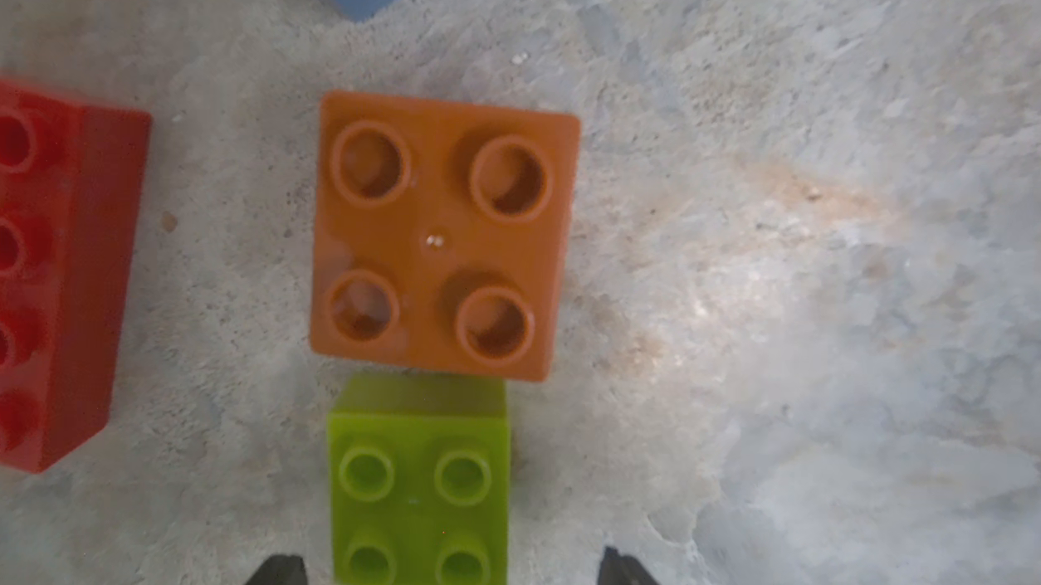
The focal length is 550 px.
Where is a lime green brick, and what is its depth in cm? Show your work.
Pixel: (420, 487)
Edge pixels: (330, 481), (509, 486)
Size in pixels = sqrt((509 - 330)^2 + (486 - 481)^2) = 179 px
True size: about 2.9 cm
Depth = focal length * true size / size in pixels = 550 * 2.9 / 179 = 8.9 cm
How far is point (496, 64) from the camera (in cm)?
9.6
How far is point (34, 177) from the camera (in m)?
0.09
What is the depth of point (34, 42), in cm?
10.1
